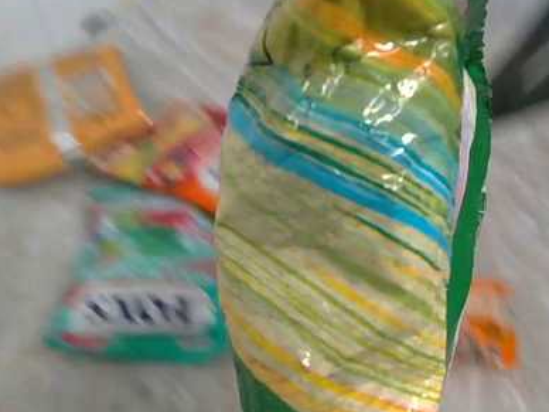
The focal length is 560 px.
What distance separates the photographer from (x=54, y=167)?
52.9cm

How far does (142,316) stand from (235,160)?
14.07 inches

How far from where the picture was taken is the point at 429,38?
0.198 ft

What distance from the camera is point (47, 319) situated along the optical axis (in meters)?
0.441

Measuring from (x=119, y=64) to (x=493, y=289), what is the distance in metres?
0.439

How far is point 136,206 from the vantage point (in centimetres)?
46.4

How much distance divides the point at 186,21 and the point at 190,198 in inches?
13.10

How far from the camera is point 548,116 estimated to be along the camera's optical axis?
53.2 centimetres

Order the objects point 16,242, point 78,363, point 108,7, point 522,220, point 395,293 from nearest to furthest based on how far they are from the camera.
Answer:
point 395,293 < point 78,363 < point 522,220 < point 16,242 < point 108,7

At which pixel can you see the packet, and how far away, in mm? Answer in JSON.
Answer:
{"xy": [348, 200], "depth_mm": 56}

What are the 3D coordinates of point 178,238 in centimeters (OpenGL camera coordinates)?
(-7.3, -2.6, -43.9)

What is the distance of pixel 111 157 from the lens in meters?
0.512

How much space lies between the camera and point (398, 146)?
56mm

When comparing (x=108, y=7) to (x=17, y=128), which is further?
(x=108, y=7)

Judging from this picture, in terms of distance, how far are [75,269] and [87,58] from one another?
25.5cm

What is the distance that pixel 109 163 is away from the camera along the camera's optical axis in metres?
0.507

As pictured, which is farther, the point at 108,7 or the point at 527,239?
the point at 108,7

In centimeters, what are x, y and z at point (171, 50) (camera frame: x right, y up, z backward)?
(-11.6, 17.7, -67.2)
